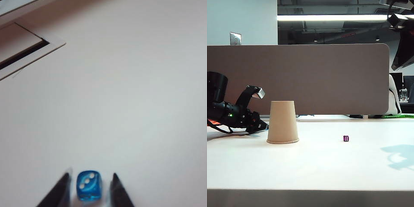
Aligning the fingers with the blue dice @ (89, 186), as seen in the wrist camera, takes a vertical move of 0.5 cm down.
